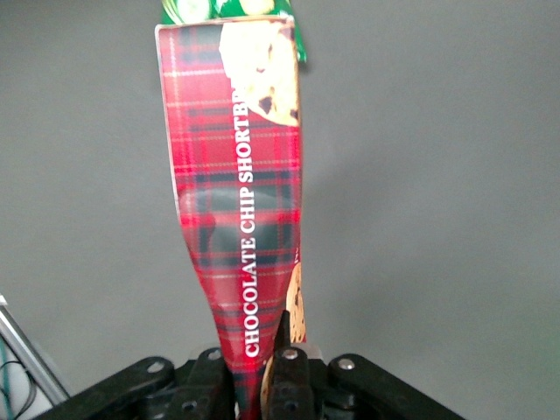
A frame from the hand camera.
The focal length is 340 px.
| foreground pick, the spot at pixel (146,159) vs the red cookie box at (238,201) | The red cookie box at (238,201) |
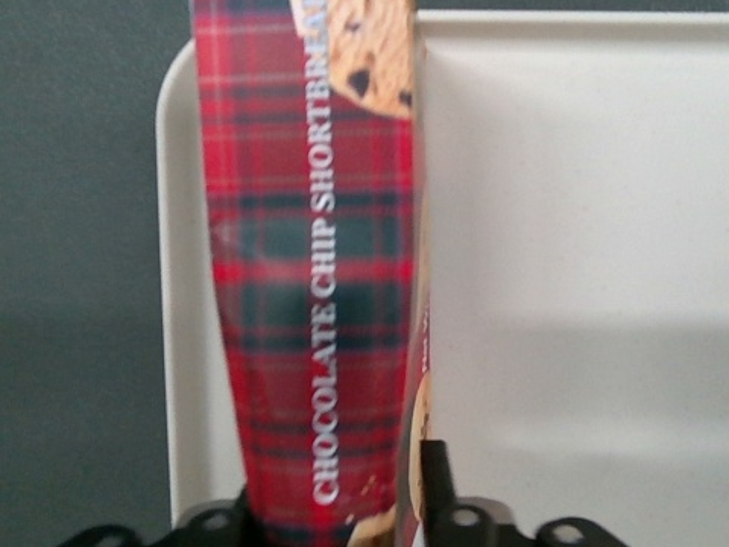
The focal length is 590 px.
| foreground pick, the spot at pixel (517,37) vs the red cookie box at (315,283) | The red cookie box at (315,283) |
